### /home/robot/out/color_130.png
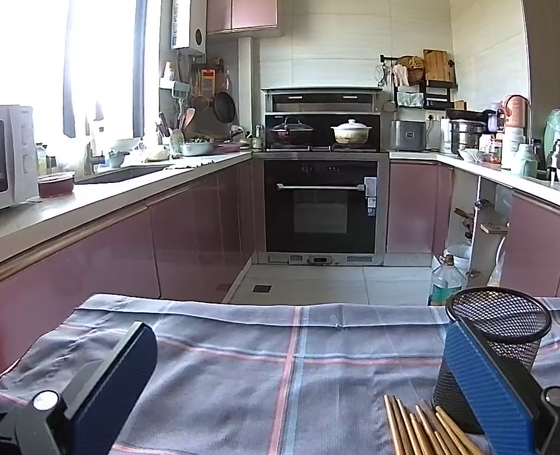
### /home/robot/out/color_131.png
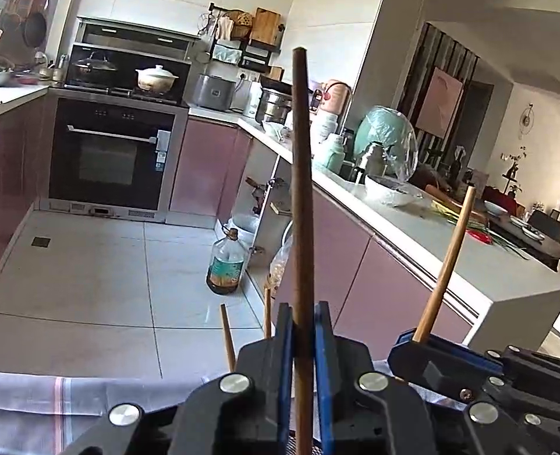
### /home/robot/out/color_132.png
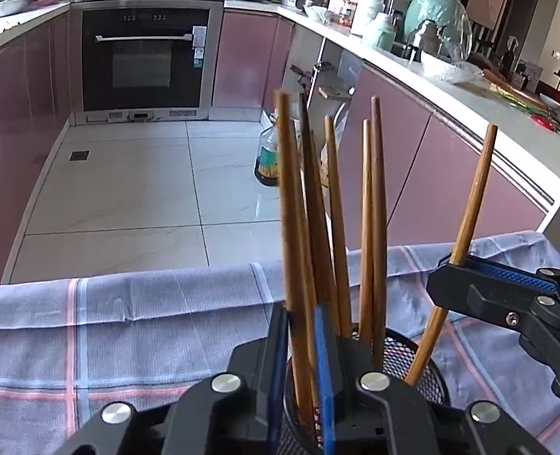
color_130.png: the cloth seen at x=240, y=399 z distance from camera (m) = 0.29
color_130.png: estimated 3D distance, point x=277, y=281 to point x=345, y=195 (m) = 0.71
